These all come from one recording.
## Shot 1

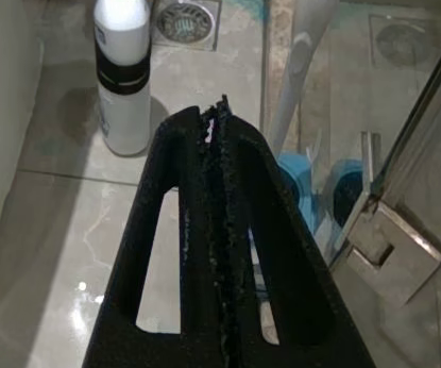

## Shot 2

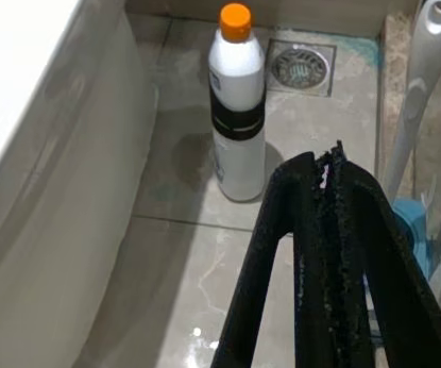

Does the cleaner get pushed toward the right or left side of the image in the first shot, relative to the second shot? Left
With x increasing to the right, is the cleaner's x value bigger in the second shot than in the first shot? Yes
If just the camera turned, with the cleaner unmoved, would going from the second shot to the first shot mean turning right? Yes
